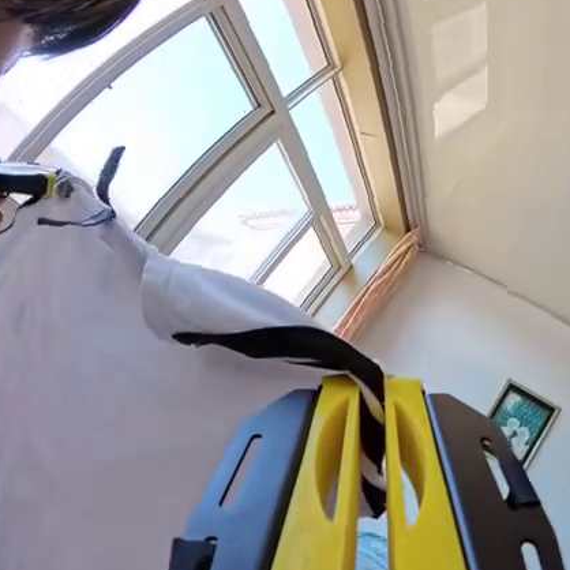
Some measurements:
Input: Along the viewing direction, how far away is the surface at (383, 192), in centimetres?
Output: 305.6 centimetres
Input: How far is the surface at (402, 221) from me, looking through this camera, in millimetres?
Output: 3162 millimetres
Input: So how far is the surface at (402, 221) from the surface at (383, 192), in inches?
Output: 11.8 inches
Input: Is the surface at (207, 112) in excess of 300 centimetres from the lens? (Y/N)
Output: N
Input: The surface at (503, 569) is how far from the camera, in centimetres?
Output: 4.7 centimetres
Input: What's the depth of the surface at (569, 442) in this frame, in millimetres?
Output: 2082 millimetres
